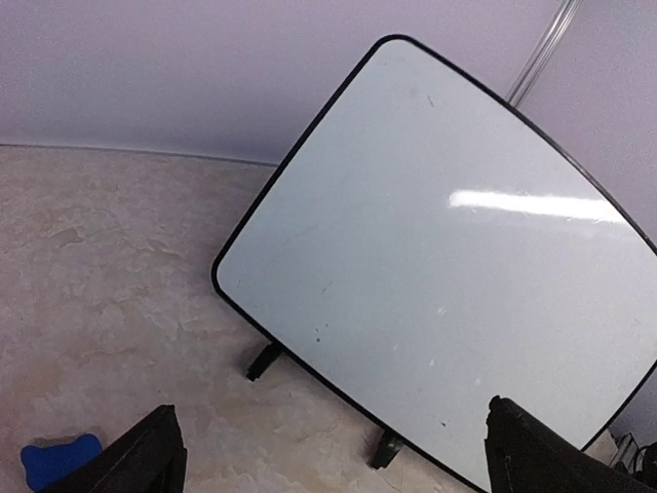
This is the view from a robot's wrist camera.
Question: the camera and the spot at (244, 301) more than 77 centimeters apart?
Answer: No

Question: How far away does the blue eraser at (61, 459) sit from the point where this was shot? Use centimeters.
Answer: Approximately 18.3 centimeters

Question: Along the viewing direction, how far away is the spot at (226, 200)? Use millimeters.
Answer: Approximately 512 millimeters

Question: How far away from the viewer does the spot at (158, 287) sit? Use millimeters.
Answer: Approximately 361 millimeters

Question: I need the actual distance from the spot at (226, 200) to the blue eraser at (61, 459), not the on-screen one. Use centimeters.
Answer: Approximately 40.1 centimeters

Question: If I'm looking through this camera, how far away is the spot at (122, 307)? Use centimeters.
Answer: Approximately 32.2 centimeters

